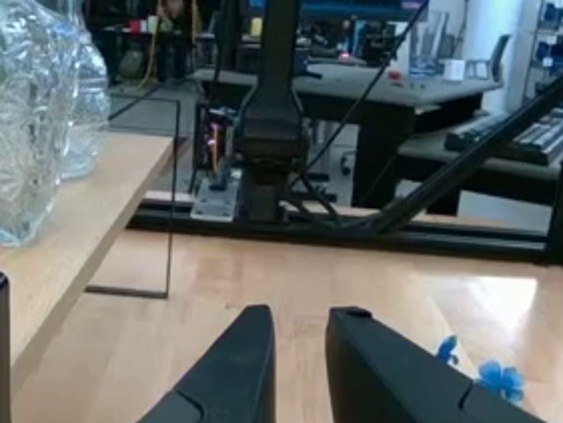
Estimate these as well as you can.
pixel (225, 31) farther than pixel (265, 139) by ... 13 in.
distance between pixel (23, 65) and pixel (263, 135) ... 19 in.
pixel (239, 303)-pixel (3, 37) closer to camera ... Pixel (3, 37).
